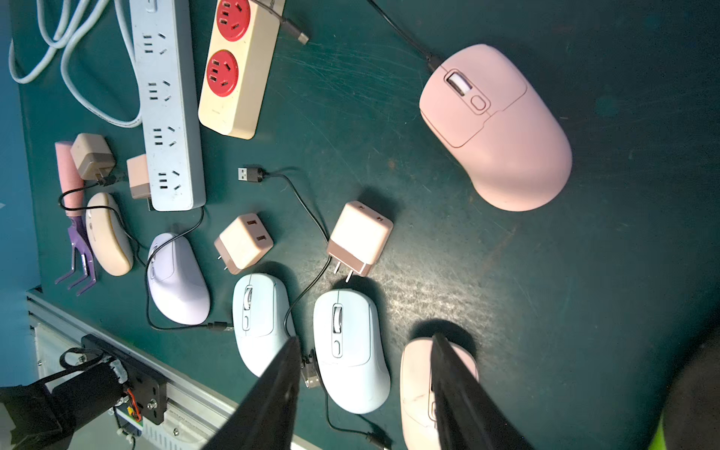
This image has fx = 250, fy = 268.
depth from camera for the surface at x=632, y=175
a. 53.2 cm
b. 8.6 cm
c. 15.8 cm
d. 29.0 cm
c
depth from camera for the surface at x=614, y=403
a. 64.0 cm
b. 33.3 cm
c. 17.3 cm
c
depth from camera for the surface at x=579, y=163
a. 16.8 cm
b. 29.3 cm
a
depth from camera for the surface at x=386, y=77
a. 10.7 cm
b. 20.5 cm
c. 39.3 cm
b
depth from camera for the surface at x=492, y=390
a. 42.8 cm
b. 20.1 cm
b
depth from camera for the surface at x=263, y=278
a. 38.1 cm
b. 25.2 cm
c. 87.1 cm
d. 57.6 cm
b
